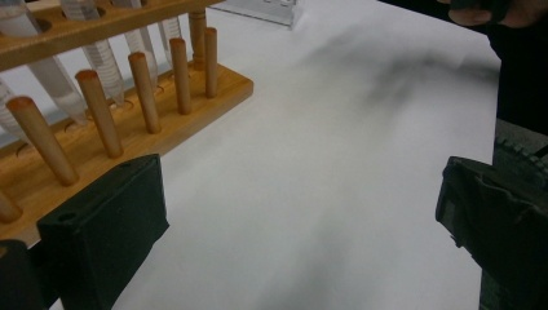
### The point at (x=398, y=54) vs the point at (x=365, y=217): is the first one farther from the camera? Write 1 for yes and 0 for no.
1

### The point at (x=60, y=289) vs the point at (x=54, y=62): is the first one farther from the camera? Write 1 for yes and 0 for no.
0

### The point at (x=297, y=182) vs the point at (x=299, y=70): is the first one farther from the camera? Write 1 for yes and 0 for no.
0

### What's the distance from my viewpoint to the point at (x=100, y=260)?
6.2 cm

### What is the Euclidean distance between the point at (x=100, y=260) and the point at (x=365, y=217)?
16.3 cm

